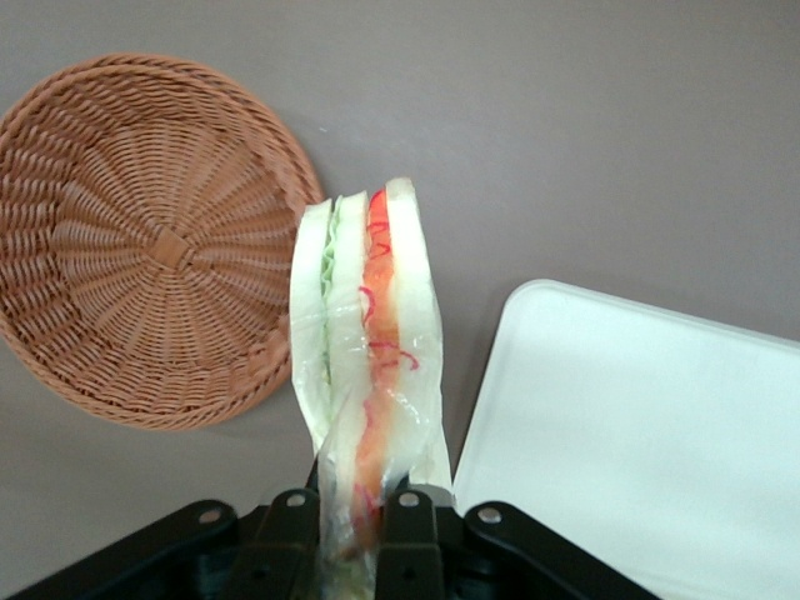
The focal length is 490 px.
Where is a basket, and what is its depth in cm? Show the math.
Location: (138, 238)
Edge pixels: (161, 56), (161, 428)
Apparent span = 428 - 56 = 372 px
Real span ≈ 28.9 cm
Distance = focal length * real span / apparent span = 490 * 28.9 / 372 = 38.1 cm
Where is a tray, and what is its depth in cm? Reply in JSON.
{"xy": [649, 436], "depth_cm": 44.0}
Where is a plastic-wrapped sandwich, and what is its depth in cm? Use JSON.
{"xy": [366, 364], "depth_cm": 15.5}
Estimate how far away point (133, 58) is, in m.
0.354
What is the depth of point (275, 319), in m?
0.424
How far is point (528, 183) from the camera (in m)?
0.413
